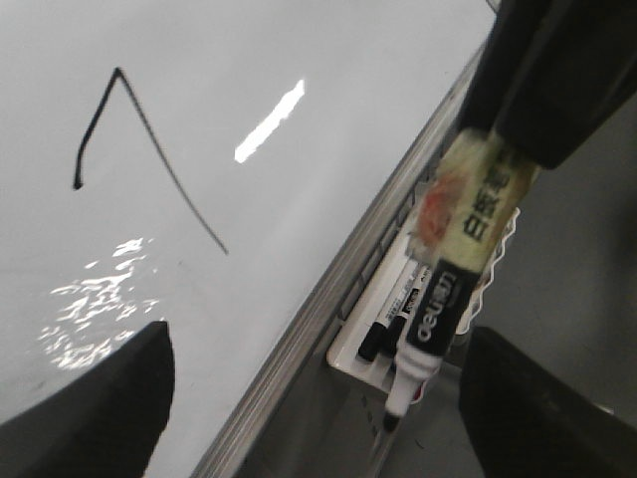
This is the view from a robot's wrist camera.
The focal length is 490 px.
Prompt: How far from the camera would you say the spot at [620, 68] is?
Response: 0.127 meters

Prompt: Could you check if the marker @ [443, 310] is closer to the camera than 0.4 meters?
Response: yes

